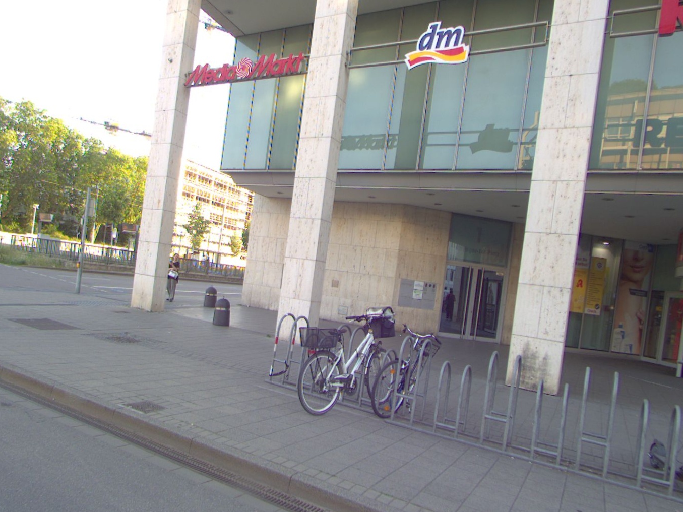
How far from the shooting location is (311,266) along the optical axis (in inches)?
448

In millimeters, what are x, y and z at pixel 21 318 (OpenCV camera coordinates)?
(-6501, 1219, 9473)

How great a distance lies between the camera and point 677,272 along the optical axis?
15647mm

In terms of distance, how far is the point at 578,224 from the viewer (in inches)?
361

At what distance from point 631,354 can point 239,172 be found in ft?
51.1

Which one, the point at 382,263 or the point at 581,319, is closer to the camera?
the point at 382,263

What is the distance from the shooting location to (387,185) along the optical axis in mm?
14785

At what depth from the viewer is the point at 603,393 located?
1009cm

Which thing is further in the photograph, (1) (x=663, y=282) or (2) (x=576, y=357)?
(1) (x=663, y=282)

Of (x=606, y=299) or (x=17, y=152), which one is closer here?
(x=606, y=299)

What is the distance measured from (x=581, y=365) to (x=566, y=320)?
6.18 metres

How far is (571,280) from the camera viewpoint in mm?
9132

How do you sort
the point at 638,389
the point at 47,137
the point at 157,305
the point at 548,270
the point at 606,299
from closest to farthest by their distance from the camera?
the point at 548,270
the point at 638,389
the point at 157,305
the point at 606,299
the point at 47,137

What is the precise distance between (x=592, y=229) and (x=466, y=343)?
559cm

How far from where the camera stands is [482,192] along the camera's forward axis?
13801 millimetres

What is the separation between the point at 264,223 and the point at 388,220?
4.90m

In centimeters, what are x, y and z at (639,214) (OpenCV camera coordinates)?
(794, -105, 1434)

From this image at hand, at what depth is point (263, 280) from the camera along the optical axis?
18949mm

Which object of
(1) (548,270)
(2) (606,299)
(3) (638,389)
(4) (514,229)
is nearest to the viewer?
(1) (548,270)

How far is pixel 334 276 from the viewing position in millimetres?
17890

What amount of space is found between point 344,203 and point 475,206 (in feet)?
14.9

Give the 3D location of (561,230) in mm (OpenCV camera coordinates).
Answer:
(3847, -418, 9261)

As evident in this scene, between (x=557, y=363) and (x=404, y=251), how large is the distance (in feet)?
27.7
